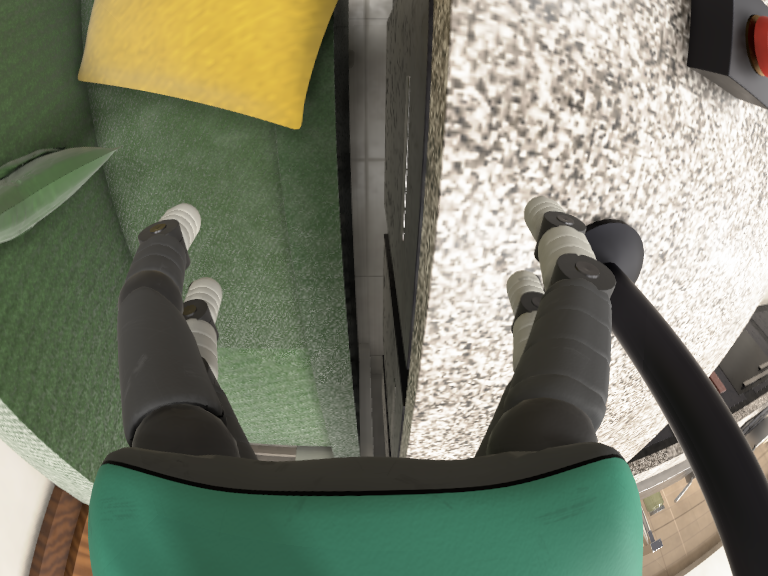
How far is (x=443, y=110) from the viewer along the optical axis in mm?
205

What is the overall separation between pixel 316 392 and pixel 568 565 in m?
0.997

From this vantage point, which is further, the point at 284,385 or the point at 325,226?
the point at 284,385

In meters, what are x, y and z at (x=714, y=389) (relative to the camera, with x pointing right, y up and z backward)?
(0.223, -0.068, -0.139)

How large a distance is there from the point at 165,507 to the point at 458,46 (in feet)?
0.794

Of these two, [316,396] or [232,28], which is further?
[316,396]

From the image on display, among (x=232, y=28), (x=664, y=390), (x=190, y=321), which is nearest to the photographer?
(x=190, y=321)

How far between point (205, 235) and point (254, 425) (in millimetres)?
764

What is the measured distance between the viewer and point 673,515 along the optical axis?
3.802ft

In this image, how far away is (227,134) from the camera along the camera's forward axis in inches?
19.43

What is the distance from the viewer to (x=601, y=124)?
20.1 centimetres

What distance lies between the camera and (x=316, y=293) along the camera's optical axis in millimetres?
683

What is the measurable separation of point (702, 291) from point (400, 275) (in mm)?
507

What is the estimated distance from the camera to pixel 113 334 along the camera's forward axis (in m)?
0.542

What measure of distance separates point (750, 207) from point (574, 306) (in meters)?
0.484

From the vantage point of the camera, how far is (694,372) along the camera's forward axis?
0.505ft

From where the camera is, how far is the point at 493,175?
0.228 metres

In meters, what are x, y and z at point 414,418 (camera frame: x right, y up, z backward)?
(0.040, -0.170, -0.414)

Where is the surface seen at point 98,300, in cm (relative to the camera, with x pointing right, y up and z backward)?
(-57.2, -2.5, -50.0)

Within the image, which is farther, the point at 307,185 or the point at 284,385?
the point at 284,385

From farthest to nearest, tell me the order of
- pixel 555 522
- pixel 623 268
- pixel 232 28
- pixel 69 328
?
pixel 69 328, pixel 232 28, pixel 623 268, pixel 555 522

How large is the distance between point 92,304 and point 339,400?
0.685 metres

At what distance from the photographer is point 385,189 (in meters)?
0.992
